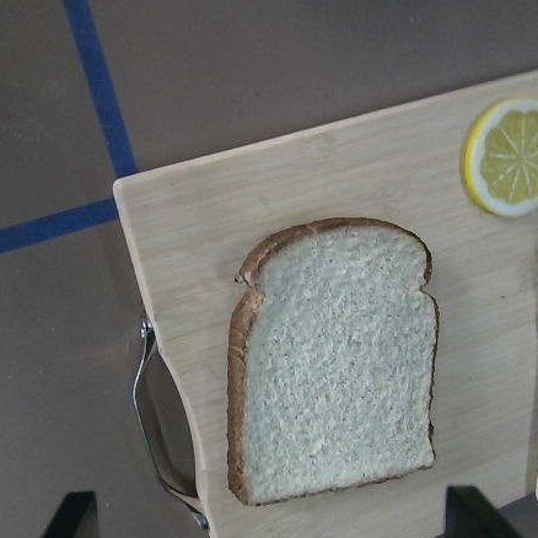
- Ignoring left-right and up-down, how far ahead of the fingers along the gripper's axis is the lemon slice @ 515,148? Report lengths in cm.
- ~13.7 centimeters.
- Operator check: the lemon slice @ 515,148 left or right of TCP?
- Right.
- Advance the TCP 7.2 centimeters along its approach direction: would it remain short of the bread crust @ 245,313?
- Yep.
